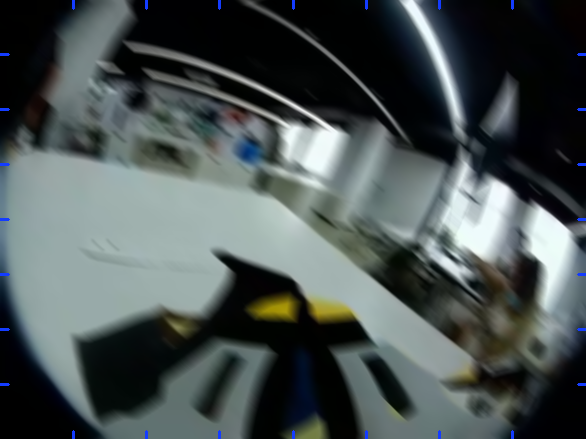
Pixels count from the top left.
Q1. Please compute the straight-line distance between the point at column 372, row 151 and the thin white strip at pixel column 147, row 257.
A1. 14.2 feet

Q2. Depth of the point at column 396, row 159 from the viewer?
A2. 14.0 feet

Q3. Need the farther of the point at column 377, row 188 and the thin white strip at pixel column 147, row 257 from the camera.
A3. the point at column 377, row 188

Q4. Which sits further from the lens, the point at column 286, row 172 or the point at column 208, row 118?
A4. the point at column 208, row 118

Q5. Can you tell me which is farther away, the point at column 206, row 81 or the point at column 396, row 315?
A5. the point at column 206, row 81

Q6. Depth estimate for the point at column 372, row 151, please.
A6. 12.8 feet

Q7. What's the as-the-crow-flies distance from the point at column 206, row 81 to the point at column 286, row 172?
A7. 13.1 feet

